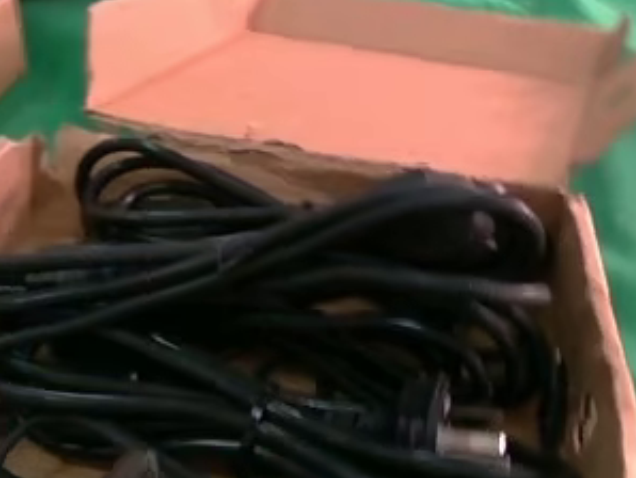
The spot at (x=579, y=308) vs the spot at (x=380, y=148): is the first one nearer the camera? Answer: Yes
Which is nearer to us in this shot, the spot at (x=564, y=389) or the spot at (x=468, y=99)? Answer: Pretty sure it's the spot at (x=564, y=389).
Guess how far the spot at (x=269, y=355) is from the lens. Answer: Somewhere near 12.9in.
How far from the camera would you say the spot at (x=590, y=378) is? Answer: It's roughly 10.6in from the lens.
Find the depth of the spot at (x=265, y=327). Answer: 12.4in, roughly.
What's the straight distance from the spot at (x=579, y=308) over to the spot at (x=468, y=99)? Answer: The distance is about 7.8in.
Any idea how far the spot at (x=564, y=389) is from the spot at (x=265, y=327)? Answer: It's about 4.3in.
